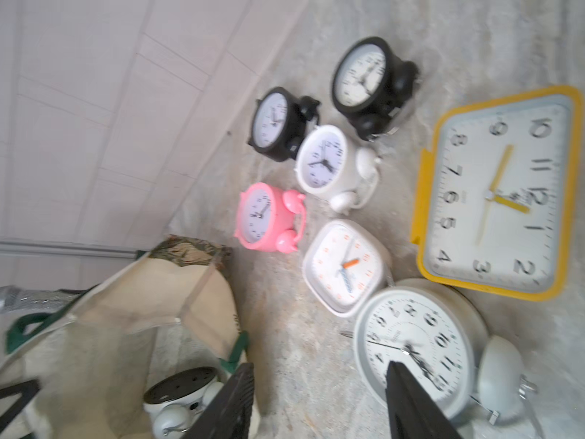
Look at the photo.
the white twin-bell alarm clock near [182, 394] offset above or below gripper aim (wrist camera) - Down 12.2in.
the white twin-bell alarm clock near [182, 394] forward separation from the gripper tips along the gripper's axis - 7.0in.
gripper advance to level with the big white clock near [413, 349] - 3.5in.
the big white clock near [413, 349] lateral position vs fingertips - Right 3.1in.
lateral move to align with the white twin-bell alarm clock near [182, 394] - Left 8.9in.
